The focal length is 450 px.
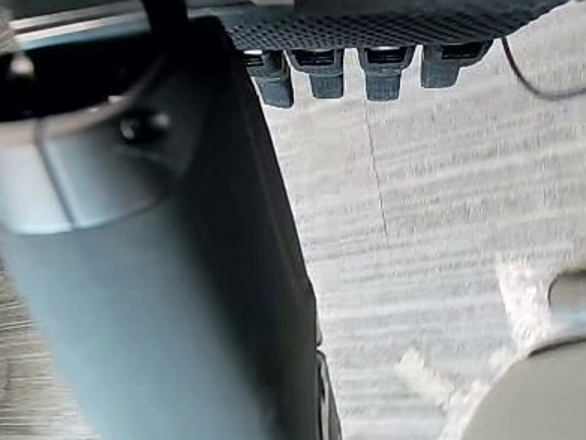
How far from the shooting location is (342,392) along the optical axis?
0.676 metres

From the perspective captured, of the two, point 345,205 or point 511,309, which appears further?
point 345,205

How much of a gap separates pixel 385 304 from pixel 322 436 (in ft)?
1.889

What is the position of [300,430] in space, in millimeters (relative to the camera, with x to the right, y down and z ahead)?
(2, 34, 78)

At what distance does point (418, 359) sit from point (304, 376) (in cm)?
58.7

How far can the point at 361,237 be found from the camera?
0.663 m

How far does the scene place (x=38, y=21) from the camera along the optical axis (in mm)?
54

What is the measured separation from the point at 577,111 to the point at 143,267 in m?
0.600

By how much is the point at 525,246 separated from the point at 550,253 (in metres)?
0.030

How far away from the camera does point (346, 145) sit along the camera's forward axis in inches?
26.81

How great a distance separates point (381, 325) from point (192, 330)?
616mm

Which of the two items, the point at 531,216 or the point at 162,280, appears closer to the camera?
the point at 162,280

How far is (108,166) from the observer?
0.161 feet

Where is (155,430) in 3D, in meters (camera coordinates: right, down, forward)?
(-0.018, 0.029, 0.068)

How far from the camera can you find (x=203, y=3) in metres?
0.066

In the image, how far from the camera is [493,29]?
7.4 cm

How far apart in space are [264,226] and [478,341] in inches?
22.95

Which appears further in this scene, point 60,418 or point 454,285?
point 60,418

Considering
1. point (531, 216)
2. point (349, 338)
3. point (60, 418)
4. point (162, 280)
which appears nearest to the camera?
point (162, 280)

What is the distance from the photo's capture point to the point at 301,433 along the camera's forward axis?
79 millimetres

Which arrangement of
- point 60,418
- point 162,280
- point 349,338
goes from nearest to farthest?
point 162,280 < point 349,338 < point 60,418

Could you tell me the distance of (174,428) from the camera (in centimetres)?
6.8

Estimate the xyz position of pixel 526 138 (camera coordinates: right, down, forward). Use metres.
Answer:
(0.300, -0.103, 0.541)
